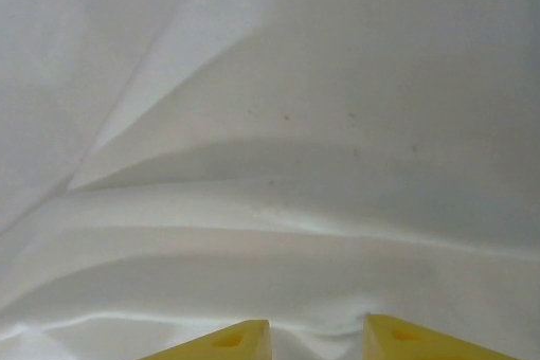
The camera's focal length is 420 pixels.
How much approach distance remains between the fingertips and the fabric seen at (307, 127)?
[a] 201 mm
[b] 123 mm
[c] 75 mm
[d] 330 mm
[c]
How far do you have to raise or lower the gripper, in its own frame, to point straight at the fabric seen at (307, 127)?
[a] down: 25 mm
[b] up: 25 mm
[b]
